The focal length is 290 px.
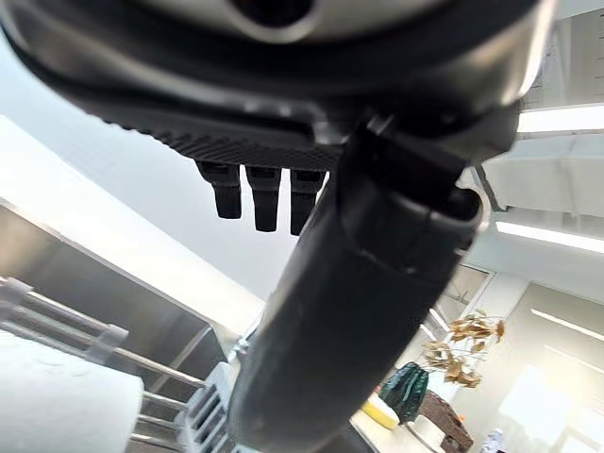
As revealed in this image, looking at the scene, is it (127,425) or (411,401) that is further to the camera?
(411,401)

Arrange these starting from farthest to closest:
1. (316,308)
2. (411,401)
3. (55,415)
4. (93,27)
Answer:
(411,401), (55,415), (316,308), (93,27)

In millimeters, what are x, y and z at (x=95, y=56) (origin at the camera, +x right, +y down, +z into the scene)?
(-33, -27, 42)

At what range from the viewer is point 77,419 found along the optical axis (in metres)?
0.17

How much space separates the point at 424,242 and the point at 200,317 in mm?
497

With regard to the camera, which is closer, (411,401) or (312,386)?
(312,386)

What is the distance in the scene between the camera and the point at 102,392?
0.638 feet

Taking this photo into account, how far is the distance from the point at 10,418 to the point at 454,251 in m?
0.23

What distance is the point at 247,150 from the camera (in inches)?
2.81

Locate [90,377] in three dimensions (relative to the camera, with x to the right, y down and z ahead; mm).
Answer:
(-155, 96, 197)

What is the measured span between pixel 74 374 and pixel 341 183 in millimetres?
237

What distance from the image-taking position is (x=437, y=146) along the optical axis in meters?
0.05

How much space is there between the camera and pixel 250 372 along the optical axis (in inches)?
3.02

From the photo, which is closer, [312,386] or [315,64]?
[315,64]

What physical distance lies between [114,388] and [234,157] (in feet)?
0.70

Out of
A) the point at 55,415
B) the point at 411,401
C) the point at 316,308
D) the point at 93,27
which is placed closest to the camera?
the point at 93,27

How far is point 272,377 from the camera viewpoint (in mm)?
71

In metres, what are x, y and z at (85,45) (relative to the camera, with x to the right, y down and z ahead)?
(-0.033, -0.028, 0.041)

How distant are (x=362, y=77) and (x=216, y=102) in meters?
0.02

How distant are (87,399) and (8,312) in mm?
135

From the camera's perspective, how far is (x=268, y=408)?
0.248 feet

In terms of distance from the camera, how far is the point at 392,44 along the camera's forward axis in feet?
0.14

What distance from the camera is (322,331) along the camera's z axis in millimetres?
62
